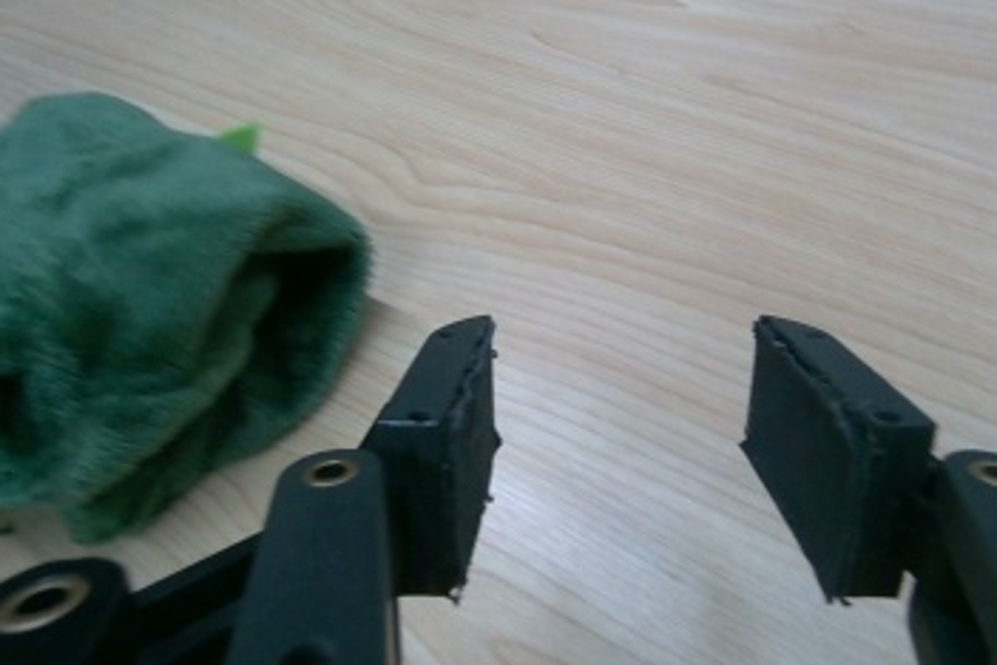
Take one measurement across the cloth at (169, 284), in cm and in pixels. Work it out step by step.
Actual span ~ 10.2 cm
Opposite edges: (169, 129), (169, 501)
Apparent span = 501 - 129 = 372 px
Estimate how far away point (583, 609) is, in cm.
13.9
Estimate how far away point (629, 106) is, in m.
0.254
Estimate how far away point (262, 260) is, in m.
0.161
